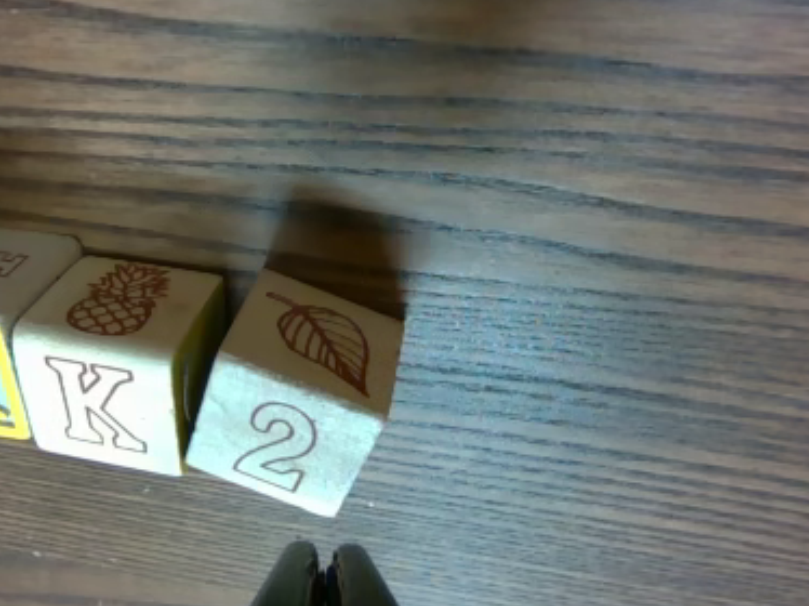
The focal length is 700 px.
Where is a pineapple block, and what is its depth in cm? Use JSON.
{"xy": [117, 336], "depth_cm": 12.1}
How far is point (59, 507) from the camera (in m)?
0.198
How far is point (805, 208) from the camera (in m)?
0.111
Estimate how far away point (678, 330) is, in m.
0.128
